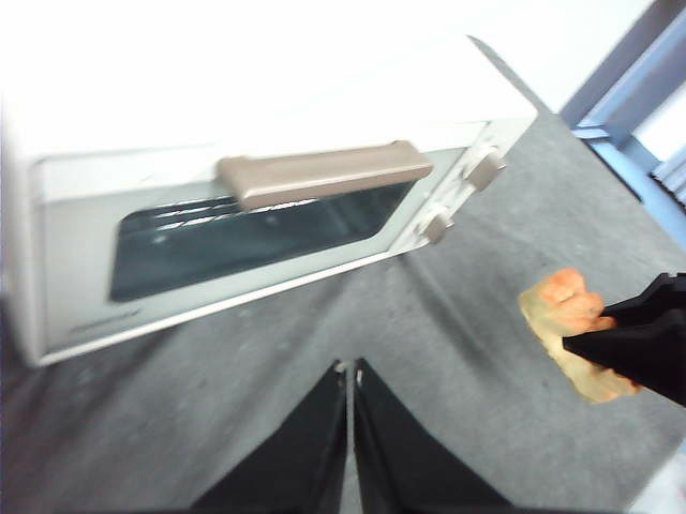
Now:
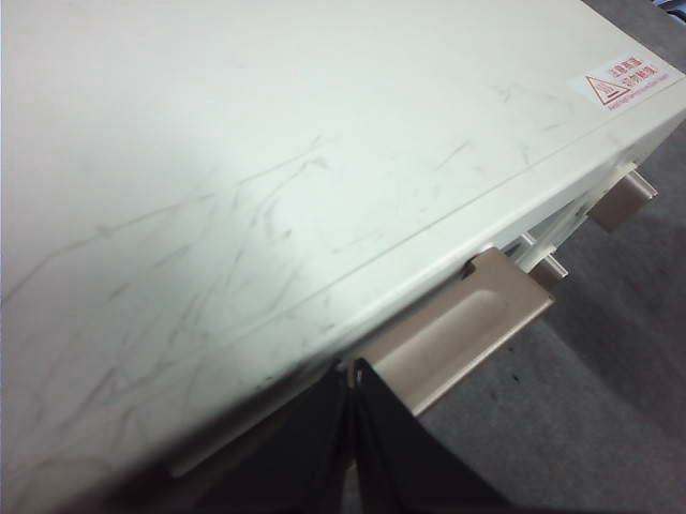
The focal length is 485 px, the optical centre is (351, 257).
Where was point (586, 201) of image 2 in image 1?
[467, 163]
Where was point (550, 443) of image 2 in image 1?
[424, 350]
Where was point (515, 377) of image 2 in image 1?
[408, 307]
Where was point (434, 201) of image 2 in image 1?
[382, 102]
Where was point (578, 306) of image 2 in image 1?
[459, 278]
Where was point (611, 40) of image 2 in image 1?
[490, 74]
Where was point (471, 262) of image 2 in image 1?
[395, 141]
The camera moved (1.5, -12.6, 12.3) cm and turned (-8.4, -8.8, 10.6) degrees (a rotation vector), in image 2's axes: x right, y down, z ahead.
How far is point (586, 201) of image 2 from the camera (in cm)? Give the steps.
Match in image 1: (467, 163)
Lens distortion: small
With the camera's turn undone = (467, 163) rotated by (8.4, 8.8, -10.6) degrees = (528, 51)
Parallax in y = 51 - 201 = -150 px
Pixels from centre = 51 - 257 = -206 px
Depth = (focal length * move down - pixels from centre * move ahead) / parallax = (485 * (-12.6) - (-206) * 12.3) / (-150) = (-6111 - (-2533.8)) / (-150) = -3577.2 / (-150) = 23.8 cm
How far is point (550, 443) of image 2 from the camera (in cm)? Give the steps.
Match in image 1: (424, 350)
Lens distortion: small
With the camera's turn undone = (424, 350) rotated by (8.4, 8.8, -10.6) degrees = (510, 258)
Parallax in y = 258 - 443 = -185 px
Pixels from centre = 258 - 257 = 1 px
Depth = (focal length * move down - pixels from centre * move ahead) / parallax = (485 * (-12.6) - 1 * 12.3) / (-185) = (-6111 - 12.3) / (-185) = -6123.3 / (-185) = 33.1 cm
